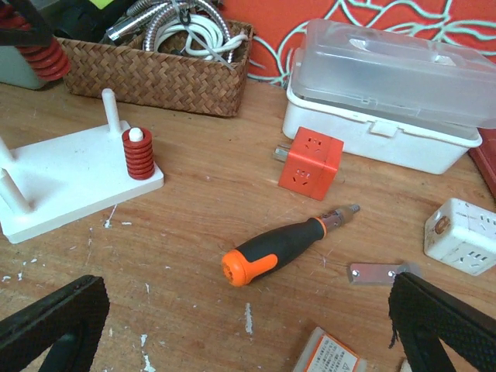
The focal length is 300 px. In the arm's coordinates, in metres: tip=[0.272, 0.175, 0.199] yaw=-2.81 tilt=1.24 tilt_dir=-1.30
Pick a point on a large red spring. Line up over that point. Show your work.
Large red spring: at (136, 139)
Going straight down, the gripper lands: below the picture
Gap right in the picture ~ -0.098 m
Gap up in the picture ~ 0.201 m
Picture right, in the arm's axes = (cos(yaw), sin(yaw)) = (cos(-2.81), sin(-2.81)) = (-0.946, -0.326)
Picture up, in the arm's axes = (-sin(yaw), cos(yaw)) = (0.326, -0.946)
Move = gap right * picture right + gap up * picture up = -0.098 * (-0.946, -0.326) + 0.201 * (0.326, -0.946) = (0.158, -0.158) m
New position = tip + move = (0.272, 0.175) + (0.158, -0.158) = (0.430, 0.017) m
Length of the move = sqrt(0.158**2 + (-0.158)**2) = 0.223 m
Lined up to begin with (within 0.02 m)? 0.223 >= 0.02, so no
